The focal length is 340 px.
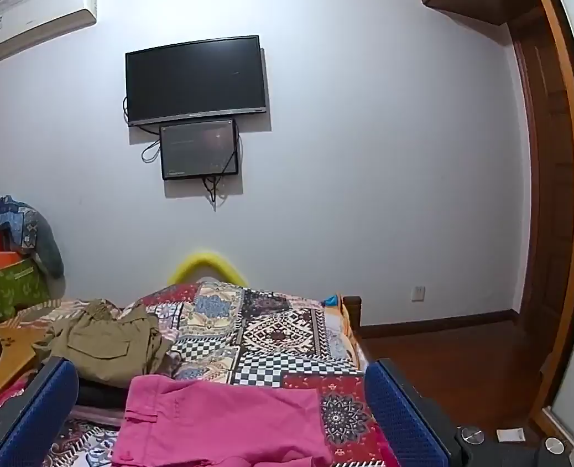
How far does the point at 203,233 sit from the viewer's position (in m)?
1.798

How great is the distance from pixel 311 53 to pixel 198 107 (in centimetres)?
68.9

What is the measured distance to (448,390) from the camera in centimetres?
137.3

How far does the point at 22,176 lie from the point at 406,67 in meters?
2.394

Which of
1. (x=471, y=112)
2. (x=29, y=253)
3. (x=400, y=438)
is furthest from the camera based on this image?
(x=471, y=112)

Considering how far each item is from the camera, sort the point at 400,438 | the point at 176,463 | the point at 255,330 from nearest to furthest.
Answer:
the point at 400,438 → the point at 176,463 → the point at 255,330

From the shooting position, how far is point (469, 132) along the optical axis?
72.65 inches

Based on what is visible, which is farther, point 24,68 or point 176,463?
point 24,68

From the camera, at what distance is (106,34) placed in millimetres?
1562

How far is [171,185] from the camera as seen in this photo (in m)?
1.741

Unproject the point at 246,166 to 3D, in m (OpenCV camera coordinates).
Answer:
(-0.202, -0.350, 1.764)

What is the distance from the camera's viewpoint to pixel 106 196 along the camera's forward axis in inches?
67.33

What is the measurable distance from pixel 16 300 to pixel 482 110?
2.960 metres

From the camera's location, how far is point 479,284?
201.4 centimetres

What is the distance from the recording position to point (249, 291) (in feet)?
3.644

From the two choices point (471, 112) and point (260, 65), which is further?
point (471, 112)

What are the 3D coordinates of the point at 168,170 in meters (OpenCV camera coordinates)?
(-0.594, -0.333, 1.655)

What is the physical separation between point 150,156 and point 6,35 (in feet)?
4.539

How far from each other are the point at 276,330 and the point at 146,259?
1.230 m

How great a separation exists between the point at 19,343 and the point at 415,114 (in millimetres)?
2157

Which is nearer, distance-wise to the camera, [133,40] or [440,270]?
[133,40]

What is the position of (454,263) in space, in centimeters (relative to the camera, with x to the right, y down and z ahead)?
(106.4, 16.0, 196.7)

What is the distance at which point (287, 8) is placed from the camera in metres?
1.645
